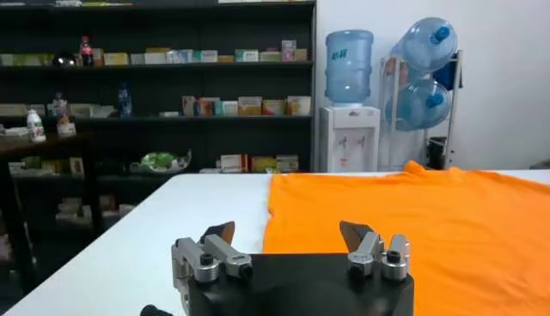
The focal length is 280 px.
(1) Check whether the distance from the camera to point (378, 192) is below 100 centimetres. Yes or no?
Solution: yes
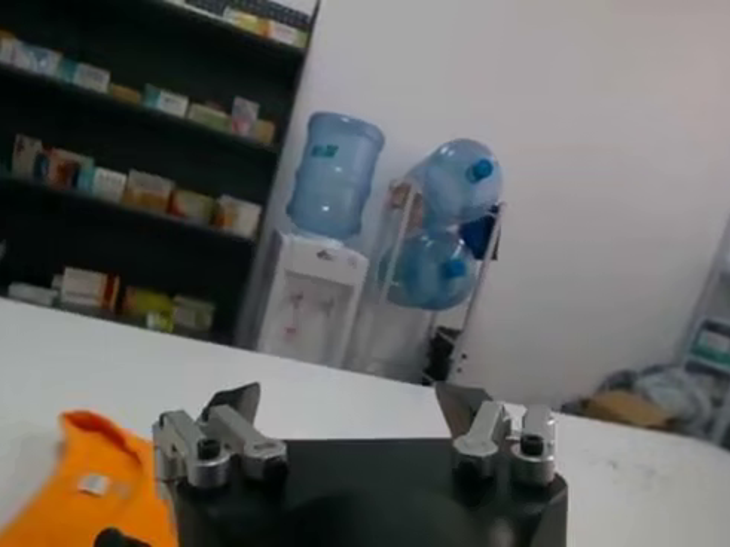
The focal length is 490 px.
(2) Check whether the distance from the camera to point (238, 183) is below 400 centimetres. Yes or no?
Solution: yes
